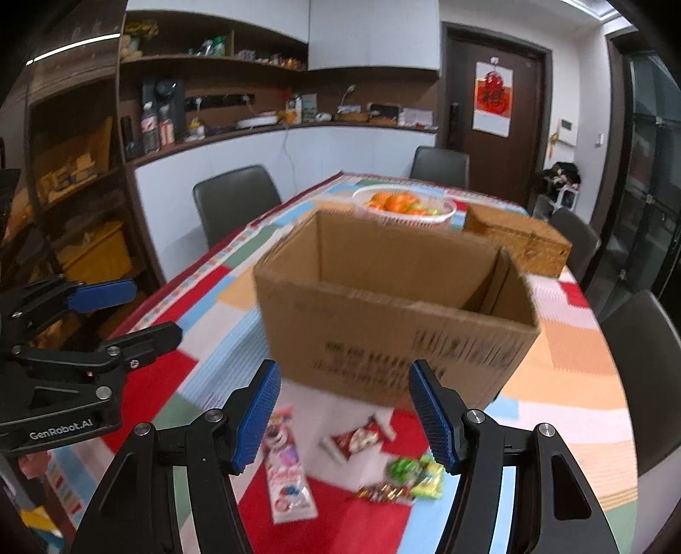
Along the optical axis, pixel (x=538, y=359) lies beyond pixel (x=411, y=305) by 13.4 centimetres.
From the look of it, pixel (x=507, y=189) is 193.9 centimetres from the camera.
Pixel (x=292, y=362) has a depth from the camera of 25.9 centimetres.
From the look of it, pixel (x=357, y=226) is 30.2 centimetres from the camera.
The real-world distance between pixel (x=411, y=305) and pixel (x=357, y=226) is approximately 16.0 centimetres.
